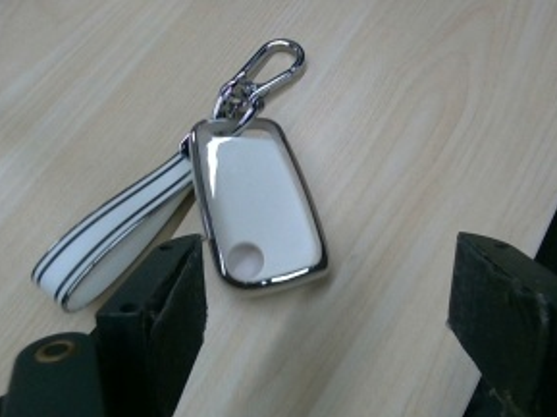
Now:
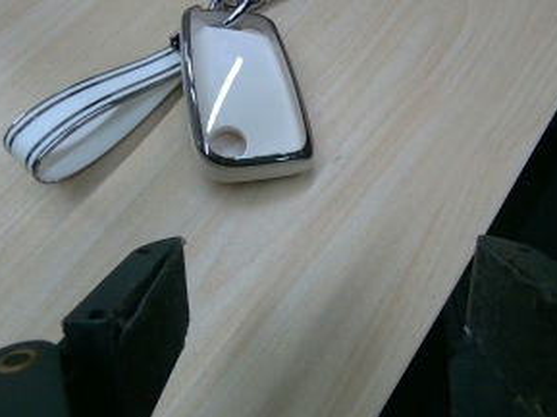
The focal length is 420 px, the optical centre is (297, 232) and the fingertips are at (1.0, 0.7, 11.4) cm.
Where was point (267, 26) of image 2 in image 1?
[272, 128]
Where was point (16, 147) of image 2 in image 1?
[45, 283]
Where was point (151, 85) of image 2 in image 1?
[166, 200]
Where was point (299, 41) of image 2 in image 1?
[305, 133]
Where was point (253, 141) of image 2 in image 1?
[270, 255]
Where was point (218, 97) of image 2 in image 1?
[232, 212]
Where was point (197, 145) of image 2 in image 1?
[215, 264]
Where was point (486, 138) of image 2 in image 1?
[498, 223]
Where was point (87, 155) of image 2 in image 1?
[111, 273]
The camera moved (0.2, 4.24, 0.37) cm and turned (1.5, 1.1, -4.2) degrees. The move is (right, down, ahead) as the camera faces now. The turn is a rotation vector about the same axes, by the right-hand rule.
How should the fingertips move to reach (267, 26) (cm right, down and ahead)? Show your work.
Match in image 1: (272, 128)
Lens distortion: small
Without the rotation = (272, 128) rotated by (-1.5, -1.1, 4.2) degrees = (271, 138)
Shift in y = 138 − 26 = 112 px
Pixels from centre = 138 − 232 = -94 px
Depth = (focal length × move down − pixels from centre × move ahead) ÷ shift = (420 × 4.24 − (-94) × 0.37) ÷ 112 = (1780.8 − (-34.78)) ÷ 112 = 1815.58 ÷ 112 = 16.2 cm
Right of the camera = (x − centre x) × depth ÷ focal length = (267 − 297) × 16.2 ÷ 420 = -1.2 cm
Down from the camera = (y − centre y) × depth ÷ focal length = (26 − 232) × 16.2 ÷ 420 = -7.9 cm
From the fingertips = (right, down, depth) − fingertips = (-1.2, -7.9, 16.2) − (1.0, 0.7, 11.4) = (-2.2, -8.6, 4.8) cm
Between the fingers? no
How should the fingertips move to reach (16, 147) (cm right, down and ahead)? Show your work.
Match in image 1: (45, 283)
Lens distortion: small
Without the rotation = (45, 283) rotated by (-1.5, -1.1, 4.2) degrees = (30, 276)
Shift in y = 276 − 147 = 129 px
Pixels from centre = 276 − 232 = 44 px
Depth = (focal length × move down − pixels from centre × move ahead) ÷ shift = (420 × 4.24 − 44 × 0.37) ÷ 129 = (1780.8 − 16.28) ÷ 129 = 1764.52 ÷ 129 = 13.7 cm
Right of the camera = (x − centre x) × depth ÷ focal length = (16 − 297) × 13.7 ÷ 420 = -9.2 cm
Down from the camera = (y − centre y) × depth ÷ focal length = (147 − 232) × 13.7 ÷ 420 = -2.8 cm
From the fingertips = (right, down, depth) − fingertips = (-9.2, -2.8, 13.7) − (1.0, 0.7, 11.4) = (-10.2, -3.5, 2.3) cm
Between the fingers? no
